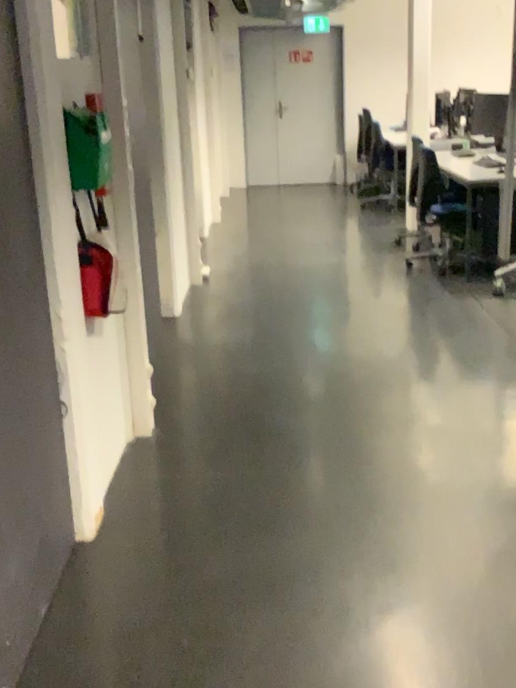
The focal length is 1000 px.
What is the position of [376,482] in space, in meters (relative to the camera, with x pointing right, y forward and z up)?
(0.45, 3.77, -0.53)

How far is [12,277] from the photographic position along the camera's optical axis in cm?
261

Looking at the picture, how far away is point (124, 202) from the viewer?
159 inches

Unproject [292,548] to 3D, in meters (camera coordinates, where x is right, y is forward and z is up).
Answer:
(0.11, 3.25, -0.67)

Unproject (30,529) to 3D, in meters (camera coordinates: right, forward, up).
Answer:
(-0.60, 2.67, -0.49)

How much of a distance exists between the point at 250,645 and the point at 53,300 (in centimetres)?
116

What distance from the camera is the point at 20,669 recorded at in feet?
8.53

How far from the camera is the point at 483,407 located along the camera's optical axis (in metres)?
4.57

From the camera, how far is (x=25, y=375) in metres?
2.70

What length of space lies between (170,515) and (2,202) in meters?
1.43

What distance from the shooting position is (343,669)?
2558 mm

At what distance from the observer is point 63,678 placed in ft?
8.46

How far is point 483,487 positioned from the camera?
3.69 m

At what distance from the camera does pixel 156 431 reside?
4.45 m
